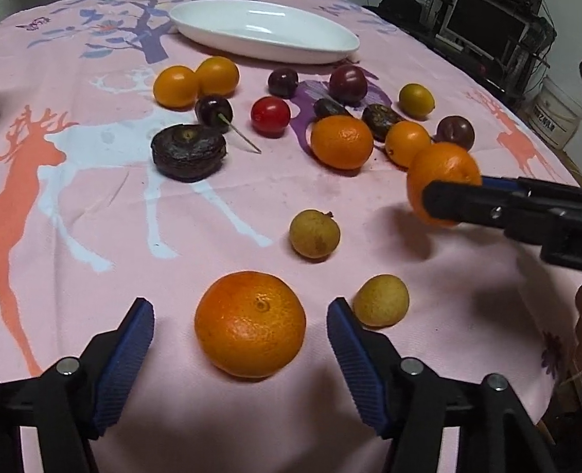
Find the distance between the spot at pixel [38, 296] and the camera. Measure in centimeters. 11.2
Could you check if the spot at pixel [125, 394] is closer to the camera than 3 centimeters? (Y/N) N
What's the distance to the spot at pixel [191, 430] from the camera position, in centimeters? 10.0
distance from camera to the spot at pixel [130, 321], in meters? 0.093
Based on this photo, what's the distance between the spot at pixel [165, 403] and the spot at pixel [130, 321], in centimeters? 3.9
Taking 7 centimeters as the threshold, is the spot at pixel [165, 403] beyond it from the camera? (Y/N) Y
